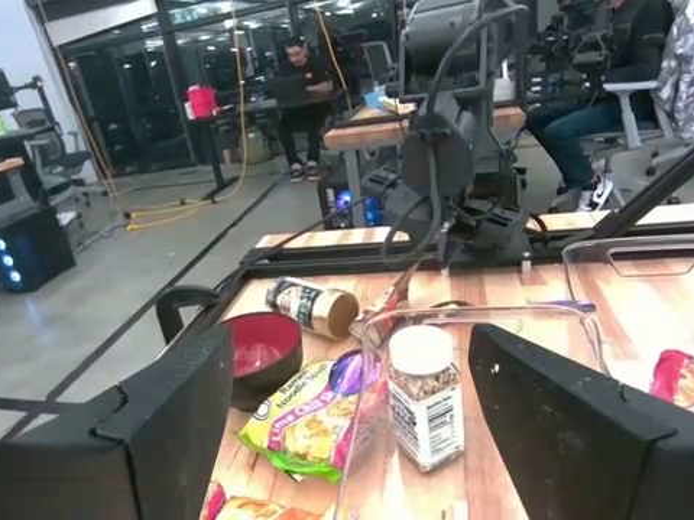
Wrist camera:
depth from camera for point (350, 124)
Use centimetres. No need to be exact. roughly 203cm
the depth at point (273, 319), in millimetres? roughly 505mm
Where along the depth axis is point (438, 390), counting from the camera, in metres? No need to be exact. roughly 0.34m
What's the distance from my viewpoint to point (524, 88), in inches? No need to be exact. roughly 76in
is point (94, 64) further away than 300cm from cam yes
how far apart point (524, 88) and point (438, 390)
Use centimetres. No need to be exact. roughly 187cm
